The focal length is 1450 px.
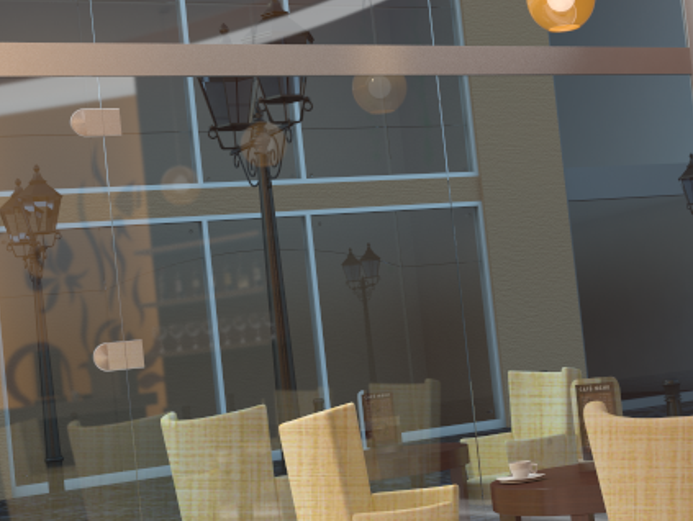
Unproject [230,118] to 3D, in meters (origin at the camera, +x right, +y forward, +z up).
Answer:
(-0.51, 6.59, 0.63)

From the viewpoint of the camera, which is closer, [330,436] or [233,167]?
[330,436]

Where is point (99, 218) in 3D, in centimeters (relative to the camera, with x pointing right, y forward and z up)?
(-104, 631, 18)

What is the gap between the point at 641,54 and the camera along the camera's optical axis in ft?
24.7

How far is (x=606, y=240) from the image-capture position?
733 cm

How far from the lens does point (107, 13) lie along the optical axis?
6.42 metres

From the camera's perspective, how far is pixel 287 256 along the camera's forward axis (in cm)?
663

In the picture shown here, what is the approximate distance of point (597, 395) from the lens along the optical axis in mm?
5188

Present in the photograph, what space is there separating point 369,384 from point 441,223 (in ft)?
2.82

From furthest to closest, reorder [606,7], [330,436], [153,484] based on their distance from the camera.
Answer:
[606,7]
[153,484]
[330,436]

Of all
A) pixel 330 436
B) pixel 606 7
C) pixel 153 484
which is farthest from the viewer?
pixel 606 7

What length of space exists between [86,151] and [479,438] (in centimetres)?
226

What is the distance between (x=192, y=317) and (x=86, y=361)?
0.50 m

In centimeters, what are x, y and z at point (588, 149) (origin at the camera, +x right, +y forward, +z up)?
(124, 734, 57)

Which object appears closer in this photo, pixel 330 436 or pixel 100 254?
pixel 330 436

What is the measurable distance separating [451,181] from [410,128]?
0.32 meters

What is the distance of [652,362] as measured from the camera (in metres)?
7.37

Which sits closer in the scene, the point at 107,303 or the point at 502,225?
the point at 107,303

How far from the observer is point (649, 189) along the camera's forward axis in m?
7.47

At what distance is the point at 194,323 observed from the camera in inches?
253

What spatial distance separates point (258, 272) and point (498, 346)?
1268 millimetres

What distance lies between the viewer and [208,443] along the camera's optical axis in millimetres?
6397

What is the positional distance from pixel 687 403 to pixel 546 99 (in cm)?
175
